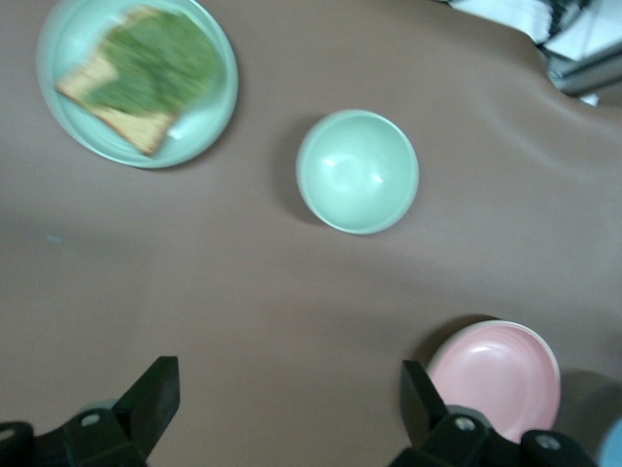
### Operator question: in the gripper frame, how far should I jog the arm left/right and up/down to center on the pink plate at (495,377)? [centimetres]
25.5 centimetres right / 15.8 centimetres down

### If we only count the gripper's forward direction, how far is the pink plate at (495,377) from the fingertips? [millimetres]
331 millimetres

